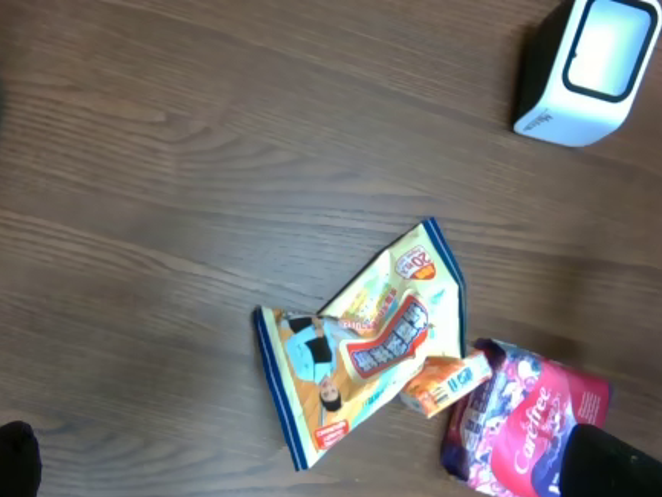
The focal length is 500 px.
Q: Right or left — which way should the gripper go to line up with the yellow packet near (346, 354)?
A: right
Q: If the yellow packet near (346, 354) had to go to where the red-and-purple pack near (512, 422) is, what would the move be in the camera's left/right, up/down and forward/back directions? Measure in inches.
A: right 5.9 in, down 2.5 in and forward 0.6 in
